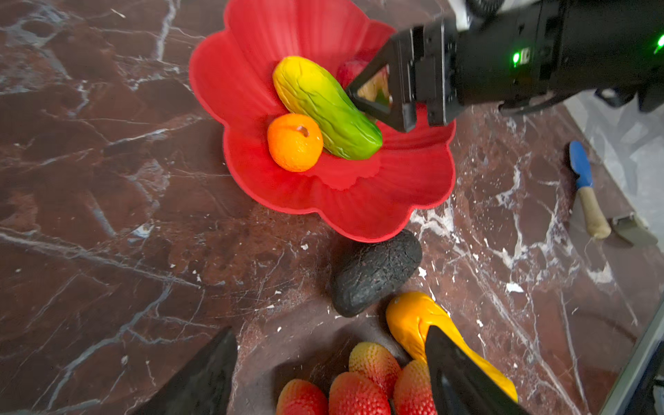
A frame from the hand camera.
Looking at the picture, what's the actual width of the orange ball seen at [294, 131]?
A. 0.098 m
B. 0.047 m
B
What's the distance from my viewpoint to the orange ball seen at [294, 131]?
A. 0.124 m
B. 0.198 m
B
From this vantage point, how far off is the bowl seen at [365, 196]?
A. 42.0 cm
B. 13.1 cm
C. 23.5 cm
C
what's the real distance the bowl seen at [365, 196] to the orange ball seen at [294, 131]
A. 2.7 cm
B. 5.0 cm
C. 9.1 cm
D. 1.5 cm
C
